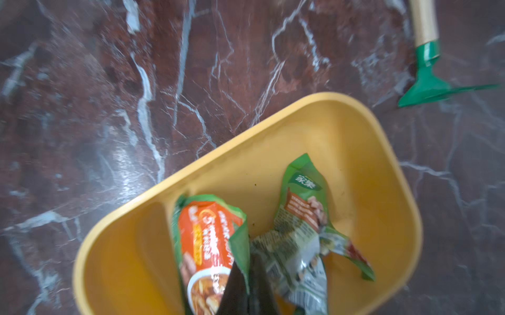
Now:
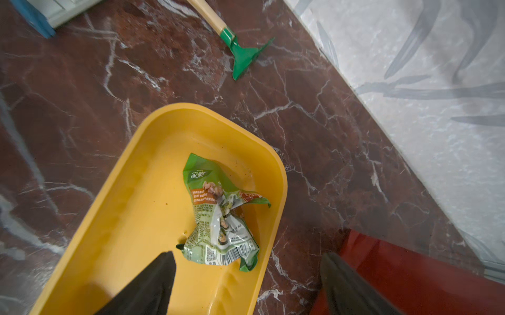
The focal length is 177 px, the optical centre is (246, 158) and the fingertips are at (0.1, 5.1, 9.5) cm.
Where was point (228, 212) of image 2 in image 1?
[324, 253]
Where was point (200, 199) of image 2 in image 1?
[299, 211]
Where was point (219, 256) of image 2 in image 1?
[284, 287]
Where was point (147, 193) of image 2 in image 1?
[246, 162]
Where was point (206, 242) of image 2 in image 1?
[278, 259]
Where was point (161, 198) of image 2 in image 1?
[254, 175]
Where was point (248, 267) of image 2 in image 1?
out of view
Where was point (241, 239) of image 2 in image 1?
[317, 290]
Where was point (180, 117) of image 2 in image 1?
[329, 112]
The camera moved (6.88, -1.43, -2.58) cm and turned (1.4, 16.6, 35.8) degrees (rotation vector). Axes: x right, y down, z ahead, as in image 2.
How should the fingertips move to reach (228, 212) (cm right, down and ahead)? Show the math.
Match in image 1: (324, 253)
Lens distortion: small
Without the rotation = (324, 253) rotated by (-1.4, -16.6, -35.8) degrees = (308, 204)
Disparity in x = 308 - 228 = 80 px
Pixels from centre = 308 - 246 = 62 px
Depth = (focal length * move right - pixels from centre * move ahead) / disparity = (177 * 6.88 - 62 * (-2.58)) / 80 = (1217.76 - (-159.96)) / 80 = 1377.72 / 80 = 17.2 cm
Right of the camera: about -1.8 cm
Down from the camera: about 4.9 cm
From the fingertips = (right, down, depth) - fingertips = (-1.8, 4.9, 17.2) - (0.1, 5.1, 9.5) = (-1.9, -0.2, 7.7) cm
Between the fingers? no
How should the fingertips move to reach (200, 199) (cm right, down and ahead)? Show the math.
Match in image 1: (299, 211)
Lens distortion: small
Without the rotation = (299, 211) rotated by (-1.4, -16.6, -35.8) degrees = (270, 188)
Disparity in x = 270 - 200 = 70 px
Pixels from centre = 270 - 246 = 24 px
Depth = (focal length * move right - pixels from centre * move ahead) / disparity = (177 * 6.88 - 24 * (-2.58)) / 70 = (1217.76 - (-61.92)) / 70 = 1279.68 / 70 = 18.3 cm
Right of the camera: about -4.8 cm
Down from the camera: about 3.9 cm
From the fingertips = (right, down, depth) - fingertips = (-4.8, 3.9, 18.3) - (0.1, 5.1, 9.5) = (-4.9, -1.2, 8.8) cm
Between the fingers? no
